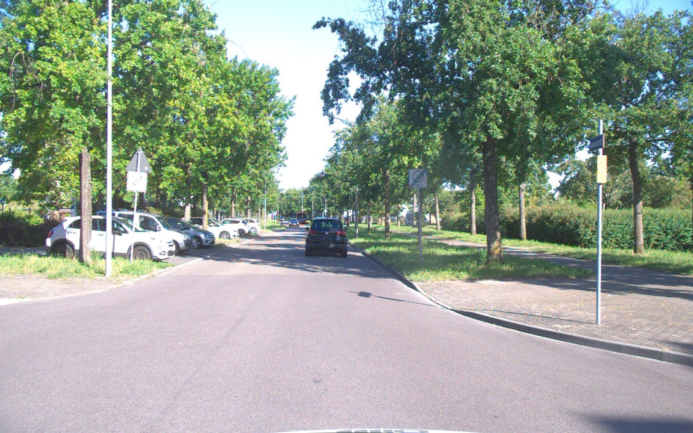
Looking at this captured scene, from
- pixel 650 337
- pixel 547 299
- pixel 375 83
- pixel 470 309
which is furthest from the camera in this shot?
pixel 375 83

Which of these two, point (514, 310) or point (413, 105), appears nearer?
point (514, 310)

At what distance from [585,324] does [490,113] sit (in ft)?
20.3

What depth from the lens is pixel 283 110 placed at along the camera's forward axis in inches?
1284

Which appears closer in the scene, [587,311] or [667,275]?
[587,311]

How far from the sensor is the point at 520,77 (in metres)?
13.4

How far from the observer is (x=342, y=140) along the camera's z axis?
38.1 meters

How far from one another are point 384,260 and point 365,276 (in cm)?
494

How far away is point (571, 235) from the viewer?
33.5 meters

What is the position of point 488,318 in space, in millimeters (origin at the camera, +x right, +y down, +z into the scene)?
(2310, 1706, 9878)

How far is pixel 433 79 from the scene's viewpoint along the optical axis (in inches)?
741

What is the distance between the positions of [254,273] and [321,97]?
18.9ft

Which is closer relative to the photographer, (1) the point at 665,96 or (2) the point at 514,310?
(2) the point at 514,310

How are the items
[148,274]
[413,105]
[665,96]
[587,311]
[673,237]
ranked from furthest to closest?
1. [673,237]
2. [665,96]
3. [413,105]
4. [148,274]
5. [587,311]

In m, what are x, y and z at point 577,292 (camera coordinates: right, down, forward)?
(4.80, 1.61, 12.44)

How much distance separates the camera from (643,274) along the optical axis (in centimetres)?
1563

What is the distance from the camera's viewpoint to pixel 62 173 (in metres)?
32.5

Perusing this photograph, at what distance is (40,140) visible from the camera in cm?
1599

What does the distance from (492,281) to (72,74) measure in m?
11.3

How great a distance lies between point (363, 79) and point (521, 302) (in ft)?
32.7

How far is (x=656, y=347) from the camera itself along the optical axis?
24.1 feet

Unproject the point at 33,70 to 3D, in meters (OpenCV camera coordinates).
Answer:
(-8.11, -3.45, 14.81)

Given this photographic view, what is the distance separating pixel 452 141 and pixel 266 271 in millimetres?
6727
